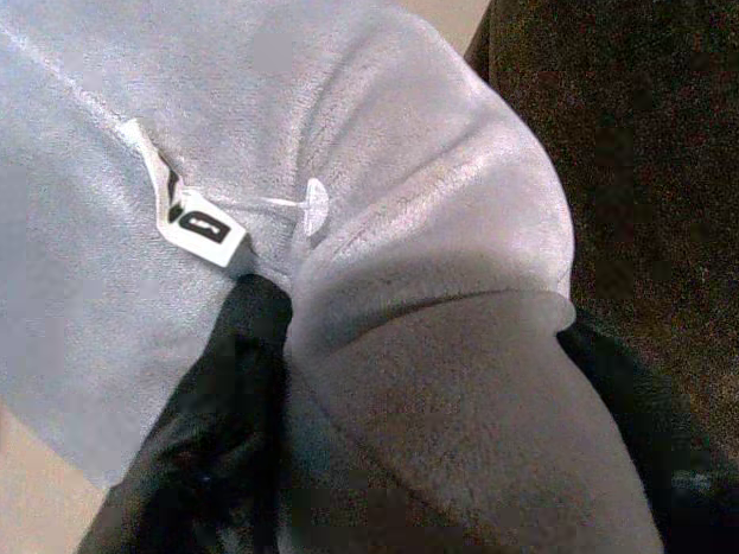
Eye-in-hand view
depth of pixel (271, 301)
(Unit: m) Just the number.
0.082
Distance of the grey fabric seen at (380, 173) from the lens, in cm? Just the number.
8.6
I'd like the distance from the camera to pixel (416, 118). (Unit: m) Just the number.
0.084
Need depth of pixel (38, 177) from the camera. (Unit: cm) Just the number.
9.7
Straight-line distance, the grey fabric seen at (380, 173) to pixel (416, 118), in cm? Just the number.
1.2
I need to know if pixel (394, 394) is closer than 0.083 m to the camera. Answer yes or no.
Yes
